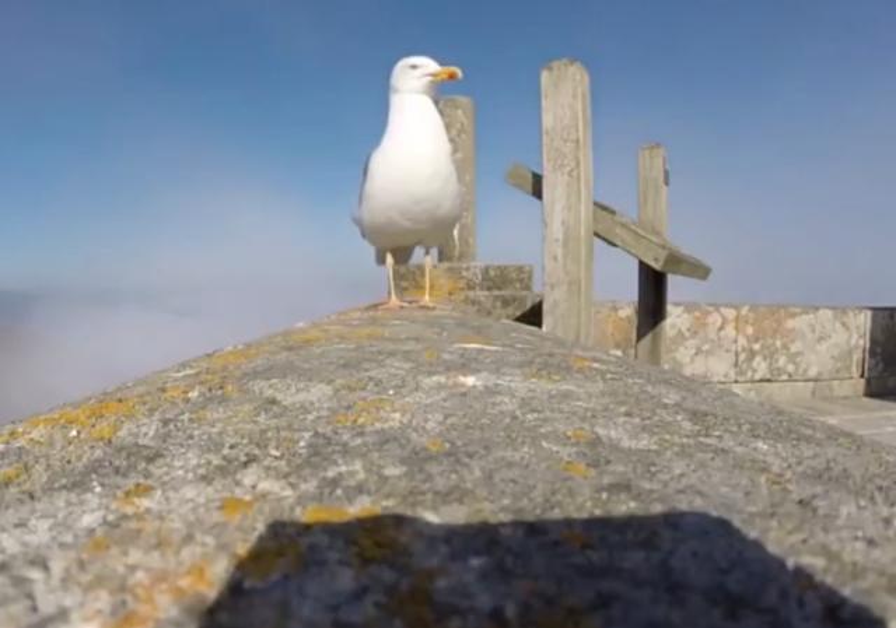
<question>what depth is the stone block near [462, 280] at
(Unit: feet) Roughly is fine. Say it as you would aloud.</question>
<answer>fourteen feet</answer>
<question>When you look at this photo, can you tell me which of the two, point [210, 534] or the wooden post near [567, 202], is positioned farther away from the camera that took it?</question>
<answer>the wooden post near [567, 202]</answer>
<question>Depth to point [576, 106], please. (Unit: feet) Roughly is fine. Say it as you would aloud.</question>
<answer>thirteen feet</answer>
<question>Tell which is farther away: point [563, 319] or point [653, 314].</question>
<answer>point [653, 314]</answer>
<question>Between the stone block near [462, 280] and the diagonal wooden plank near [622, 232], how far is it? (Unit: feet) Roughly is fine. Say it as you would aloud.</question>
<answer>two feet</answer>
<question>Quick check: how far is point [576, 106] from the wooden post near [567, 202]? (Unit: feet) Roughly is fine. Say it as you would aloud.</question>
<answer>one foot</answer>
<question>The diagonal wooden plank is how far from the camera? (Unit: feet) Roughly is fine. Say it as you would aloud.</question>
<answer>fourteen feet</answer>
